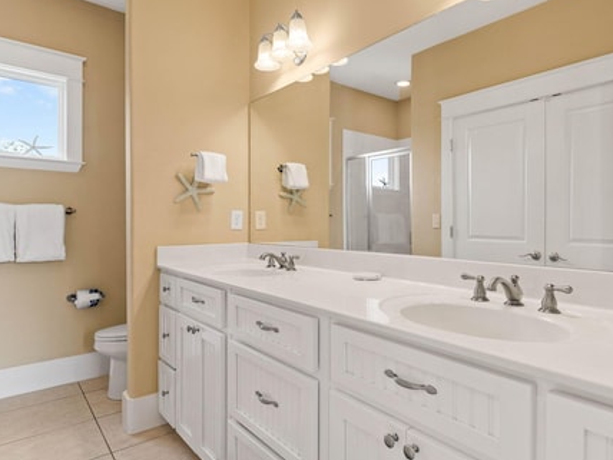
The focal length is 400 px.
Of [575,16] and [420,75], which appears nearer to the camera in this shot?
[575,16]

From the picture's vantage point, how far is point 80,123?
2820 mm

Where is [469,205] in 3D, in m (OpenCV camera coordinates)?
(0.56, -0.08, 1.31)

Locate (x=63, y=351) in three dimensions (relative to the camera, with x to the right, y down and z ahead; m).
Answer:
(-1.54, 0.78, 2.80)

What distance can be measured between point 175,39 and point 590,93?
203 centimetres

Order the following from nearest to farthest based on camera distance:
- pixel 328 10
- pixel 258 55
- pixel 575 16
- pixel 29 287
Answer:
pixel 575 16, pixel 328 10, pixel 258 55, pixel 29 287

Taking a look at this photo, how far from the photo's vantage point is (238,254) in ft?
7.98

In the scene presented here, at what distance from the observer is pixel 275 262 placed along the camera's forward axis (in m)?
2.05

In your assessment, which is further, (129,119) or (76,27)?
(76,27)

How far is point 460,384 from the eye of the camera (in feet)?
2.33

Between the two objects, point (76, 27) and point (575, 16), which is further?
point (76, 27)

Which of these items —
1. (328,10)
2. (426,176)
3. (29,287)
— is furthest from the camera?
(29,287)

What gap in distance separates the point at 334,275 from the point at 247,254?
906 millimetres

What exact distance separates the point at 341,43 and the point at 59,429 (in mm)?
2349

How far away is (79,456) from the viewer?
193 cm

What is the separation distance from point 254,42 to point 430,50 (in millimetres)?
1374

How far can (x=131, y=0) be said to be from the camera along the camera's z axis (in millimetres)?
2122

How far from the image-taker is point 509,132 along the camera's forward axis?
118 centimetres

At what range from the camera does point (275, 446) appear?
4.02 ft

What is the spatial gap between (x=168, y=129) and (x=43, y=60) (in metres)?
1.15

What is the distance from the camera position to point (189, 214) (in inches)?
90.1

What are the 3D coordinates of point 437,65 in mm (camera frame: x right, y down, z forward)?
(486, -606, 1424)

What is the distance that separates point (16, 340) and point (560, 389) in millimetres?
3012
